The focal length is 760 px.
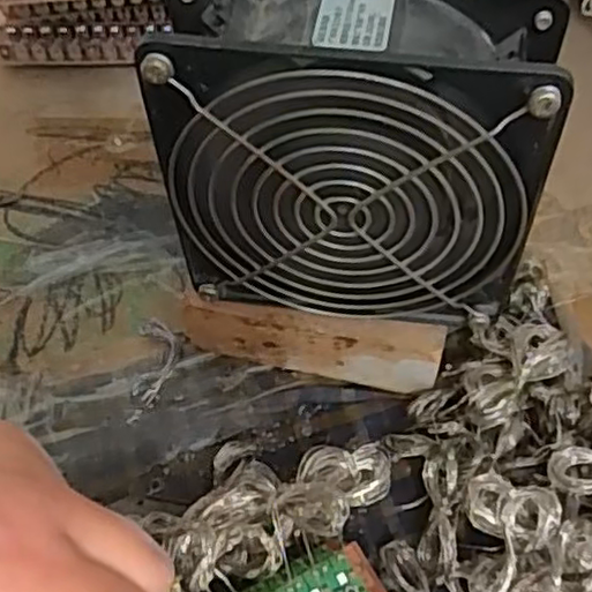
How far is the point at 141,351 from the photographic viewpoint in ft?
1.117

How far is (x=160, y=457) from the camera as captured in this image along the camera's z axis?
1.003 ft

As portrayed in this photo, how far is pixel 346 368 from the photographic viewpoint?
0.316 m

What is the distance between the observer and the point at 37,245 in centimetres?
37.7

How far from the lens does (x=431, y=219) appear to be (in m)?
0.245

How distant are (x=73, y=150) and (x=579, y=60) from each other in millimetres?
294

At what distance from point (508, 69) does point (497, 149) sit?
2.3cm

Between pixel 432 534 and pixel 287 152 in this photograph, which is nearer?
pixel 287 152

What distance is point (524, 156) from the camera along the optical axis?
217mm

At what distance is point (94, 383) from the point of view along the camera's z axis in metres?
0.330

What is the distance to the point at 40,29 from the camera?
0.447m

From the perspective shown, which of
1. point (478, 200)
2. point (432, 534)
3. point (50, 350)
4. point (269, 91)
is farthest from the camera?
point (50, 350)

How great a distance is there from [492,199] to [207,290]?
0.119m

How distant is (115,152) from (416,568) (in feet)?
0.869

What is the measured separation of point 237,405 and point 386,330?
72mm

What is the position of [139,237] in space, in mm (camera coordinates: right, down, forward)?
(-77, -29, 378)

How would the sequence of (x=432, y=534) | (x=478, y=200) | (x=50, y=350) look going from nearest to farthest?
1. (x=478, y=200)
2. (x=432, y=534)
3. (x=50, y=350)

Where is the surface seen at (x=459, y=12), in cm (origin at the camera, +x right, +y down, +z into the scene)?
(4.7, -8.1, 22.2)

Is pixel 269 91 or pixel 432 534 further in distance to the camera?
pixel 432 534

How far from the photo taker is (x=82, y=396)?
32.5 cm

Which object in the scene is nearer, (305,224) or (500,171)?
(500,171)

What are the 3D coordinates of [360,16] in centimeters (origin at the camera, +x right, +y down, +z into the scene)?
(1.8, -7.6, 21.3)

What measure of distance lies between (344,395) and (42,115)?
0.243 m
